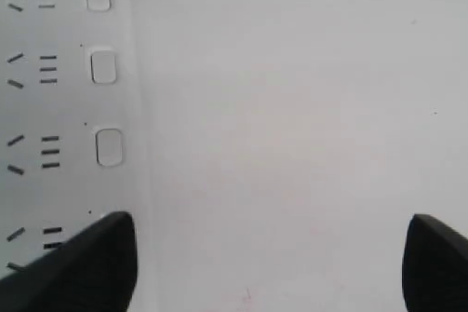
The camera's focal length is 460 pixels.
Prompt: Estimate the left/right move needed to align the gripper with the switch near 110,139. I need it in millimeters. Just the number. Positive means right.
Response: -74

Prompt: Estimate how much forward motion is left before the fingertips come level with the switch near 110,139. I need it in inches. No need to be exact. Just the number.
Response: 4

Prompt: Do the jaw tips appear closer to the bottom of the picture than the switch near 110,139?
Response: yes

